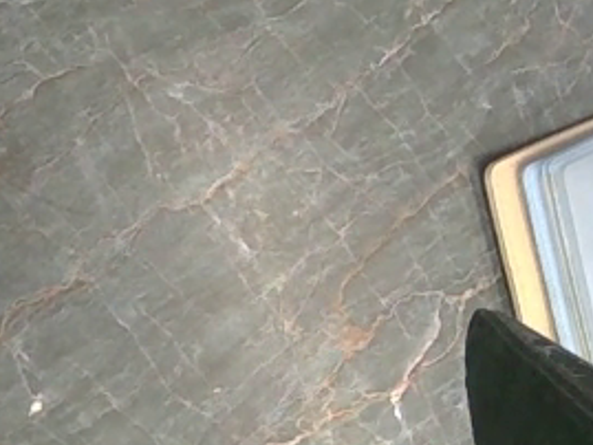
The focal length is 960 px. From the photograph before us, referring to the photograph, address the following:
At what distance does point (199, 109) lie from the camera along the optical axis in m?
0.293

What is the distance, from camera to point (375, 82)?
31.4 centimetres

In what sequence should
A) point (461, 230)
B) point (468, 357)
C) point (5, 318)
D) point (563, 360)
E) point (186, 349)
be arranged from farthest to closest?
1. point (461, 230)
2. point (186, 349)
3. point (5, 318)
4. point (468, 357)
5. point (563, 360)

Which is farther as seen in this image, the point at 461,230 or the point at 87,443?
the point at 461,230

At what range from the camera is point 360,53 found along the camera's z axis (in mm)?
310

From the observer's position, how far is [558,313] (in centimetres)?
34.4

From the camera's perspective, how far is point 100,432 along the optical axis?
0.978 feet

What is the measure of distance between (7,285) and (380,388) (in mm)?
132

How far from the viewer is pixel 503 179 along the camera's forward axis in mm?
330

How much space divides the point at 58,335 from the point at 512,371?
0.192 meters

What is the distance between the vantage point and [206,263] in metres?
0.302

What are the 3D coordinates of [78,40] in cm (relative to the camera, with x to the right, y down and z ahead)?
(-6.5, -5.4, 27.6)

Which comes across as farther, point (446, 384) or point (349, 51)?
point (446, 384)

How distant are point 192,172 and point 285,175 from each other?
0.031 meters

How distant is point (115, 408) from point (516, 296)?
5.64 inches

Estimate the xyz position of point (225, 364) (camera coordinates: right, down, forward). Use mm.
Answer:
(-24, 46, 310)

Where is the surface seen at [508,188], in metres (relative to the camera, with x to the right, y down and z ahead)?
(0.071, -0.012, 0.331)

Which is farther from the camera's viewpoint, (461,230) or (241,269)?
(461,230)

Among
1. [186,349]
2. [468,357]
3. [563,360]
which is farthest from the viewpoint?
[186,349]

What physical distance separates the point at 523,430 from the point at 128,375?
0.640 ft

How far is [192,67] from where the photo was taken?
0.953 ft

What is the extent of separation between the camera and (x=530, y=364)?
12.0cm

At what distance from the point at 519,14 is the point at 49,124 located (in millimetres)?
162
